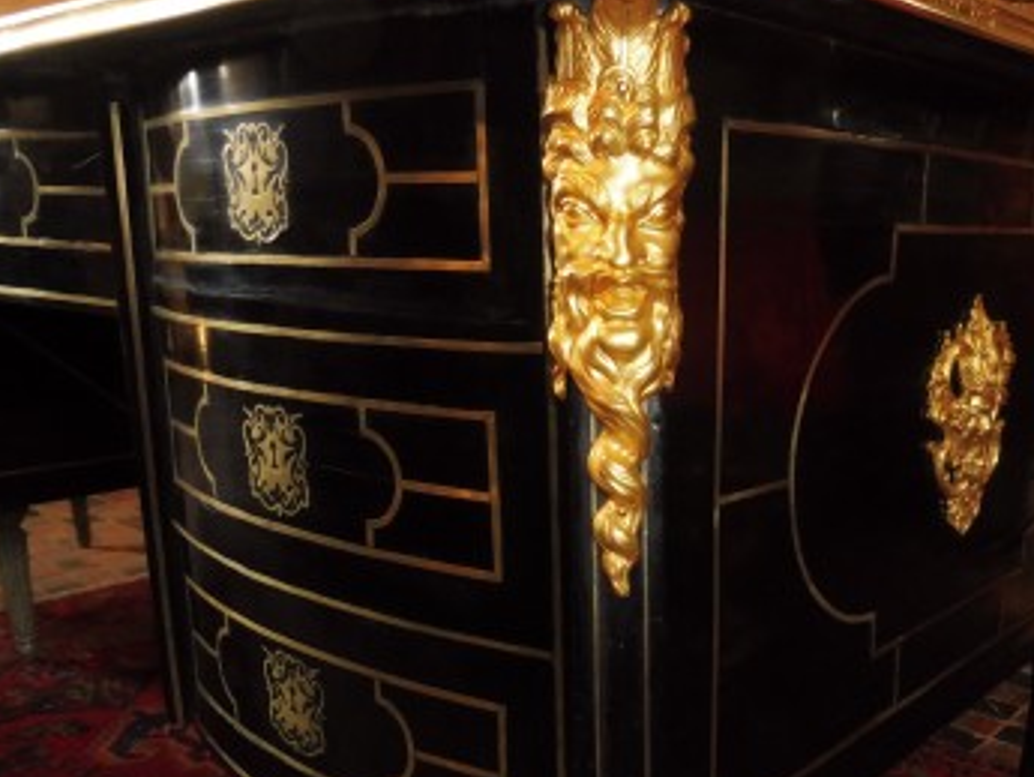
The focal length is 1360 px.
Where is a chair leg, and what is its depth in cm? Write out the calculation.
Pixel: (16, 577)
Endpoints: (7, 511), (28, 655)
Size in pixels = sqrt((28 - 7)^2 + (655 - 511)^2) = 146 px
True size: about 21.0 cm
Depth = focal length * true size / size in pixels = 1360 * 21.0 / 146 = 195.6 cm
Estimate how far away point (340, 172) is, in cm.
62.3
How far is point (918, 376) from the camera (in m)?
0.764
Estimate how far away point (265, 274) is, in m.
0.671
